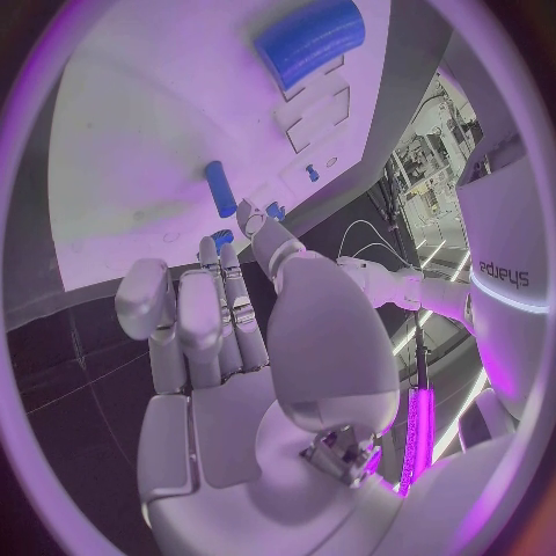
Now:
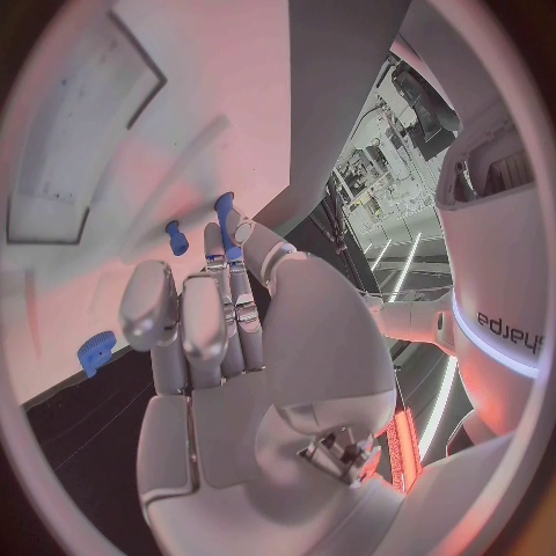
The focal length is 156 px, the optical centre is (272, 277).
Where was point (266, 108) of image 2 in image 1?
[359, 121]
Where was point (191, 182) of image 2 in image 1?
[322, 149]
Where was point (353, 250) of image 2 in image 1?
[405, 235]
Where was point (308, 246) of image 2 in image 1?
[364, 218]
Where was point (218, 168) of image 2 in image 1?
[333, 145]
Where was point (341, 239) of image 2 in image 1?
[393, 218]
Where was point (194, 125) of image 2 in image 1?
[333, 126]
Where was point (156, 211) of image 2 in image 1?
[305, 157]
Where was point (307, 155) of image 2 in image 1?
[373, 144]
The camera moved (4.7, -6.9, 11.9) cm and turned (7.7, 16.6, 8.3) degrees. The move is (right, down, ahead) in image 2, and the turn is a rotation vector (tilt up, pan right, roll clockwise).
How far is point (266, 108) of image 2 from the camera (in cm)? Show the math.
Same point in image 1: (359, 121)
Lens distortion: too large to triangulate
Depth ≈ 8.3 cm
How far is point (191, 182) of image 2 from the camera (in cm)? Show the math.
Same point in image 1: (322, 149)
Lens distortion: too large to triangulate
Depth ≈ 9.0 cm
